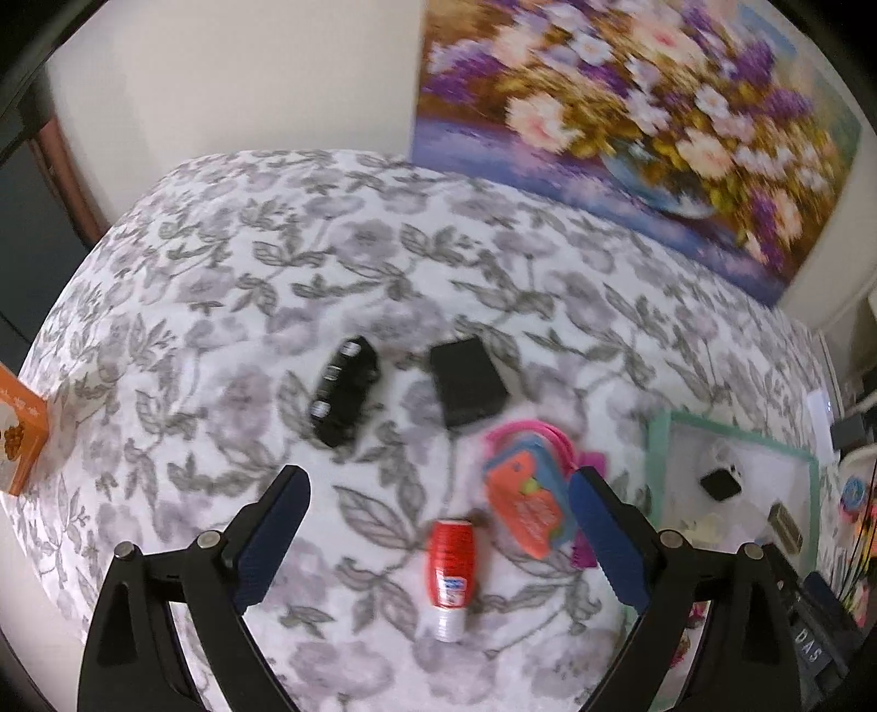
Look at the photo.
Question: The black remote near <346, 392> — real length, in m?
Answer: About 0.072 meters

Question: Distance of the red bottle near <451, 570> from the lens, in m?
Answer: About 0.166 meters

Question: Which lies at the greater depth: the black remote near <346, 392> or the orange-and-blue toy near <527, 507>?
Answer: The black remote

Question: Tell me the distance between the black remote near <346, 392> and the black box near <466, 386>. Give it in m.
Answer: About 0.075 meters

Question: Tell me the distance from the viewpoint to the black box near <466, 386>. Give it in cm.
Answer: About 20.8 centimeters

